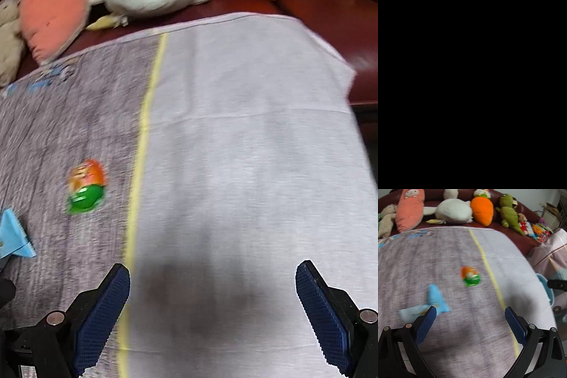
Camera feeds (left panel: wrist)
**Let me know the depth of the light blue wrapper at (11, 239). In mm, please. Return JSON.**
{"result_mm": 256}

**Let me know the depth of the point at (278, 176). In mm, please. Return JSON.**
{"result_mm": 245}

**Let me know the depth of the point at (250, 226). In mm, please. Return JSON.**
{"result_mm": 231}

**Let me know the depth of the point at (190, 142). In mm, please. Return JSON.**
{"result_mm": 285}

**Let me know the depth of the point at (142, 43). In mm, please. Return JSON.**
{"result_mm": 409}

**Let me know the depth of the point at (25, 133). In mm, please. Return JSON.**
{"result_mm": 391}

